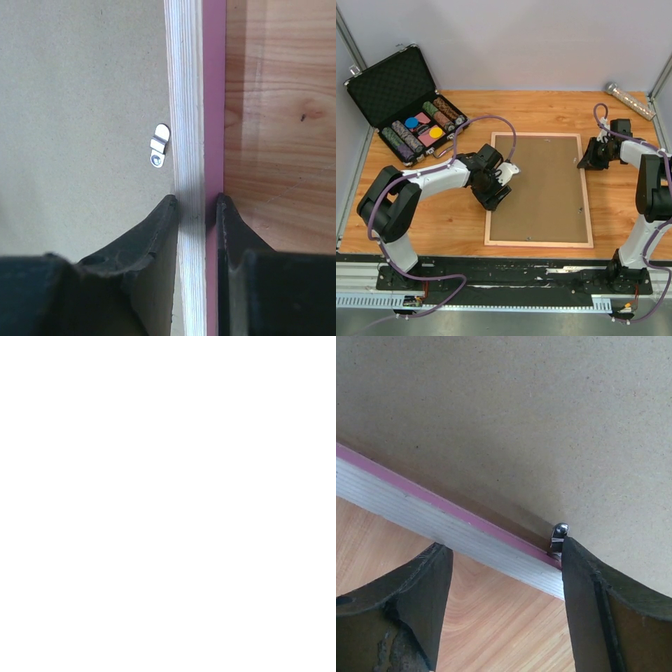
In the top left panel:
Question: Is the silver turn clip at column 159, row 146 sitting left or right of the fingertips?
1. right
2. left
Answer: 2.

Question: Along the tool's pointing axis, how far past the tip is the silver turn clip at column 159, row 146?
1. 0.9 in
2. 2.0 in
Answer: 1.

